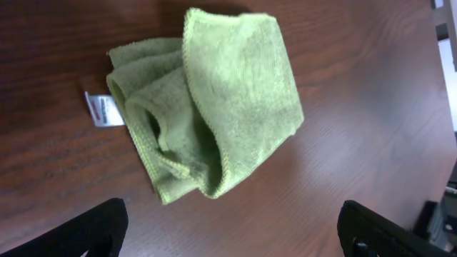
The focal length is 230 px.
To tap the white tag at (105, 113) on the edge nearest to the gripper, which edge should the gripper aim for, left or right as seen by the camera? right
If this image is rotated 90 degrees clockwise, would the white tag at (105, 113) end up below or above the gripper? above
